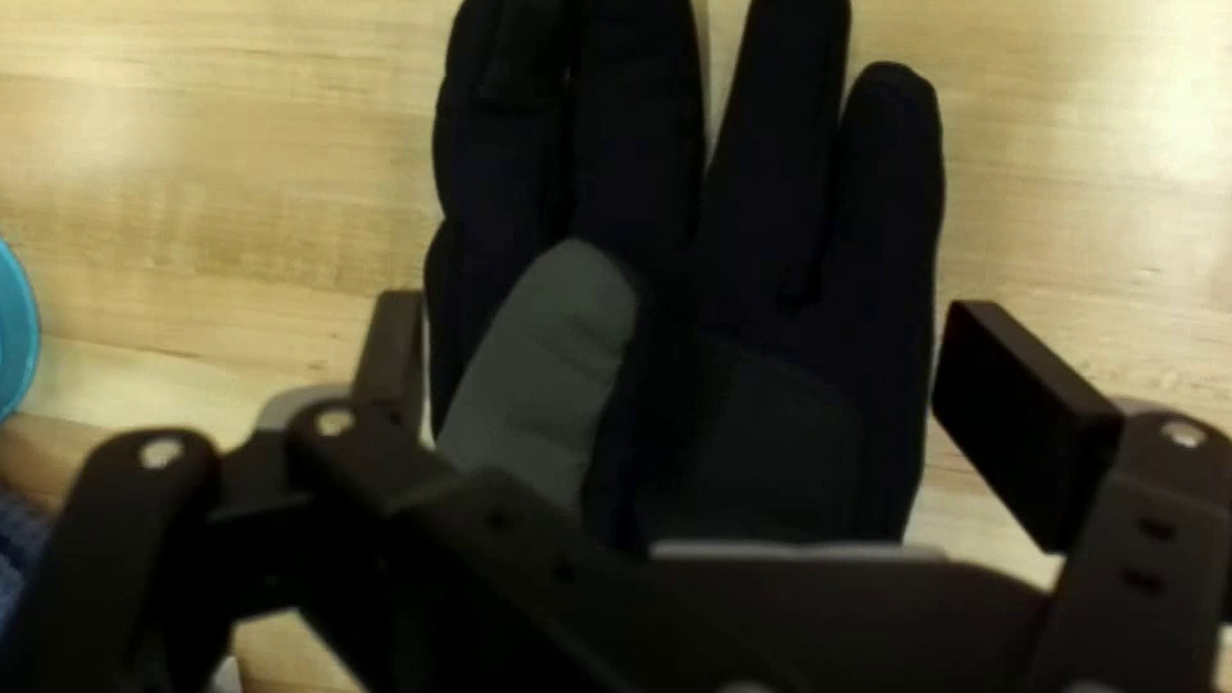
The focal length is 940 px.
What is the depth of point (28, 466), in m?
0.303
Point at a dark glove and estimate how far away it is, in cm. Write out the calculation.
Pixel: (744, 395)
Edge pixels: (445, 215), (936, 244)
Span in the image = √((936 − 445)² + (244 − 215)²) = 492 px
Physical span ≈ 11.2 cm
Depth = focal length × physical span ÷ span in the image = 940 × 11.2 ÷ 492 = 21.4 cm
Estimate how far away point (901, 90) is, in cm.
20.1
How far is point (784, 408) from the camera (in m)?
0.211
